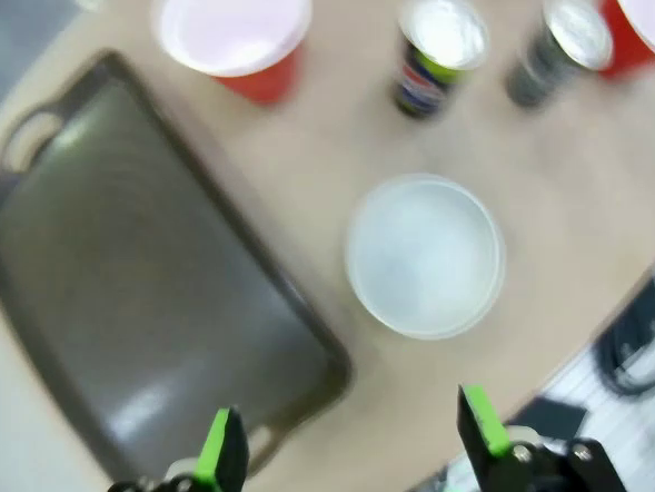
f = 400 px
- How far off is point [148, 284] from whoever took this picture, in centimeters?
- Roughly 33.9 cm from the viewpoint.
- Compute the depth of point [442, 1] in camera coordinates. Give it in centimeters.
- Roughly 21.3 cm from the viewpoint.
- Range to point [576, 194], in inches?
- It's 12.6 in away.
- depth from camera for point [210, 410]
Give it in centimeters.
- That's 33.6 cm.
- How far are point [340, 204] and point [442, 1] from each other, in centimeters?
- 17.8 cm or so.
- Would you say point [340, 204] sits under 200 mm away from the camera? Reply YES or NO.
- NO
